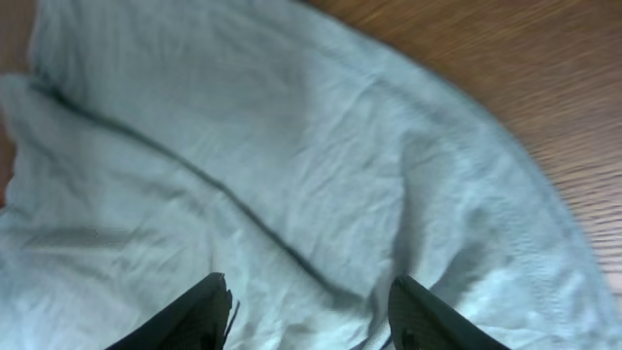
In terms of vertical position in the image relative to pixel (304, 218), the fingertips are further down.
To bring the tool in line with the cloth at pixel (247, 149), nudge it left.
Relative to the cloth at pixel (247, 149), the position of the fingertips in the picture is lower.
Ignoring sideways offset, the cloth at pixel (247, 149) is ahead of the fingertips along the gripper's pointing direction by 4.4 inches.
